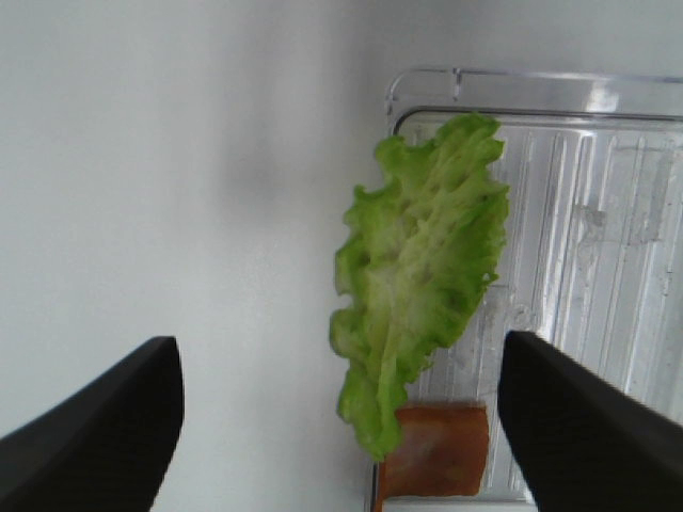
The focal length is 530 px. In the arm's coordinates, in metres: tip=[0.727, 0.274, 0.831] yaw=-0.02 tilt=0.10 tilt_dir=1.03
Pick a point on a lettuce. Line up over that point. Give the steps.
Lettuce: pixel (416, 261)
Where the gripper would land: (335, 342)
Error right in the image ≈ 0.031 m
Error up in the image ≈ 0.005 m
Image right, in the arm's axes = (cos(yaw), sin(yaw)) = (cos(-0.02), sin(-0.02)) = (1.000, -0.020)
Image up, in the arm's axes = (-sin(yaw), cos(yaw)) = (0.020, 1.000)
Move = error right · image right + error up · image up = 0.031 · (1.000, -0.020) + 0.005 · (0.020, 1.000) = (0.031, 0.004) m
Goal = tip + move = (0.727, 0.274) + (0.031, 0.004) = (0.758, 0.278) m
Length of the move = √(0.031² + 0.004²) = 0.031 m
Lined up to begin with (within 0.02 m)? 0.031 ≥ 0.02, so no
